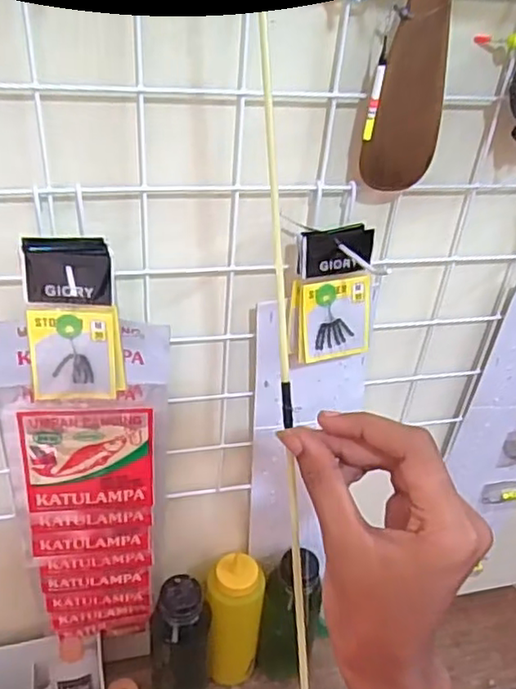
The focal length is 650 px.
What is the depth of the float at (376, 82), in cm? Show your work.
Edge pixels: (386, 35), (366, 142)
Physical size ≈ 6.6 cm
Size in the image = √((386 − 366)² + (142 − 35)²) = 109 px
Depth = focal length × physical size / size in the image = 650 × 6.6 / 109 = 39.4 cm
